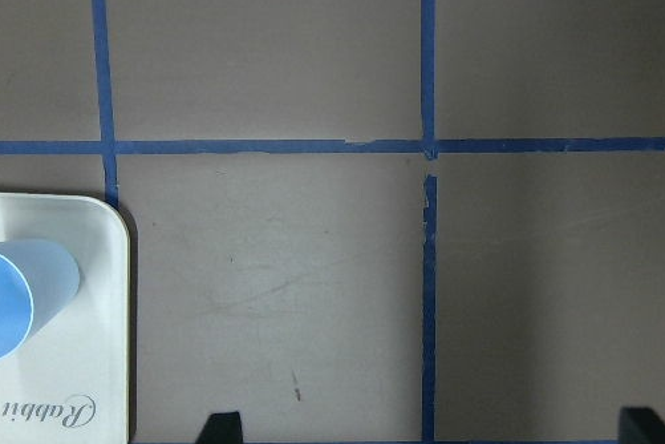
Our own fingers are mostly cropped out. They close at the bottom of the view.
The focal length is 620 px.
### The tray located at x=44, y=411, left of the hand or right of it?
From the hand's current position, the tray located at x=44, y=411 is to the left.

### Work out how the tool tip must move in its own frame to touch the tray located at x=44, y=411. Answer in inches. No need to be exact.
The hand-frame displacement from the fingertips to the tray located at x=44, y=411 is 11 inches left, 6 inches down and 12 inches forward.

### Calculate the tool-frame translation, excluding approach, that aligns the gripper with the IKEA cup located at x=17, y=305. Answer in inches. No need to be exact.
The sideways and vertical offset from the gripper's axis to the IKEA cup located at x=17, y=305 is 11 inches left and 2 inches down.

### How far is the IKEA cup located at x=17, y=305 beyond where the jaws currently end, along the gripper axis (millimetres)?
Only counting the approach direction, the IKEA cup located at x=17, y=305 is forward of the fingertip plane by 288 millimetres.

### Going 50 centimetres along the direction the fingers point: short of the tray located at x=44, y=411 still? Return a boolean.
false

